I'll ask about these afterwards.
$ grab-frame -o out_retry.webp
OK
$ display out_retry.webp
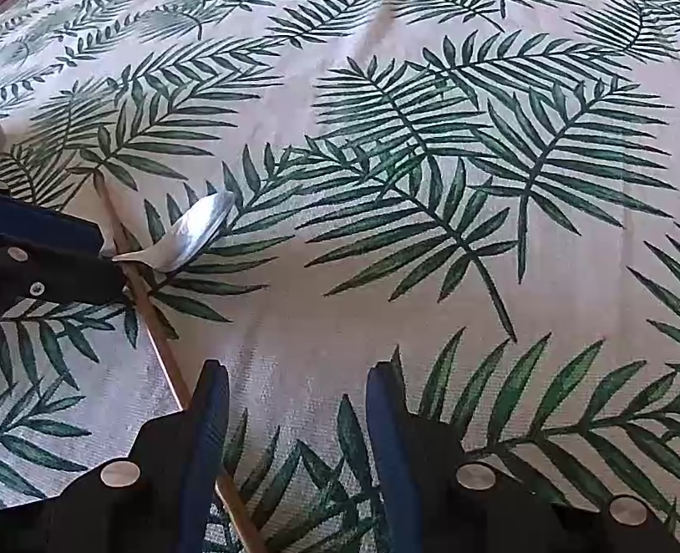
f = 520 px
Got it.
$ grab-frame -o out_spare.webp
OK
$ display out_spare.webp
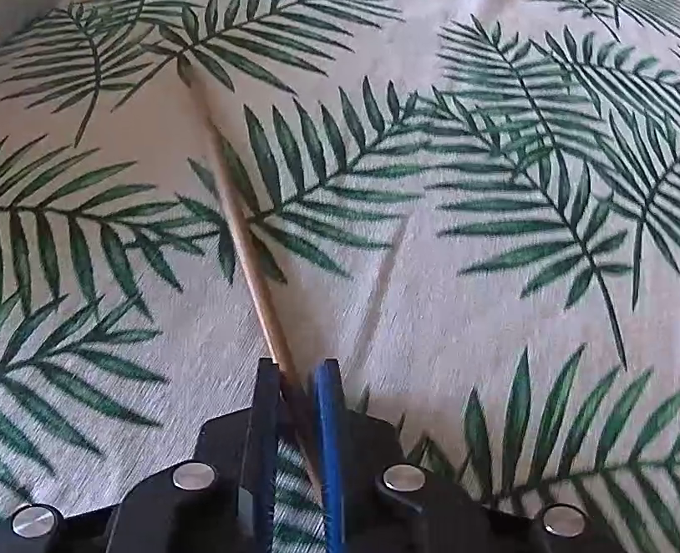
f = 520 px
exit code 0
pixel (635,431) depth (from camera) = 13.0 centimeters.
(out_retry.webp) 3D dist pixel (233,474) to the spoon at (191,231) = 9.2 centimeters.
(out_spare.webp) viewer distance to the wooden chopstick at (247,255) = 15.0 centimeters.
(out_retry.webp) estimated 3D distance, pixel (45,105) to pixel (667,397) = 37.6 centimeters.
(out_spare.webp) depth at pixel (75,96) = 18.5 centimeters.
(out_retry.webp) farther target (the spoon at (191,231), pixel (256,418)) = The spoon at (191,231).
